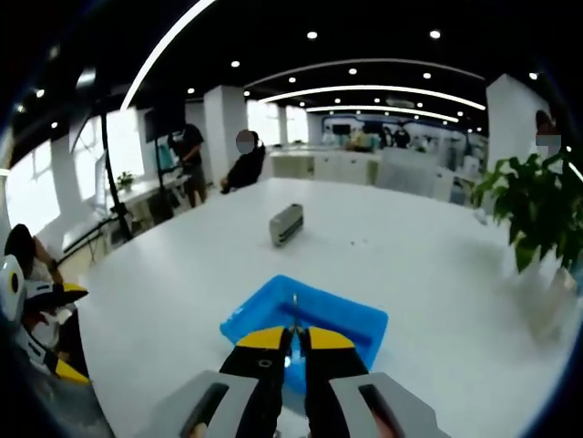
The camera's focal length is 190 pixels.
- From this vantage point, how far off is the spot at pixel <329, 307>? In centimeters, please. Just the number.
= 24.3
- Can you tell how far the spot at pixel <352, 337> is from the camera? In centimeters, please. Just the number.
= 22.7
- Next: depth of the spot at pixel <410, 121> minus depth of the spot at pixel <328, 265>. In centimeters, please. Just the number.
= 363.1
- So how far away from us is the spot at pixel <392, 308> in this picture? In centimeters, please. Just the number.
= 26.3
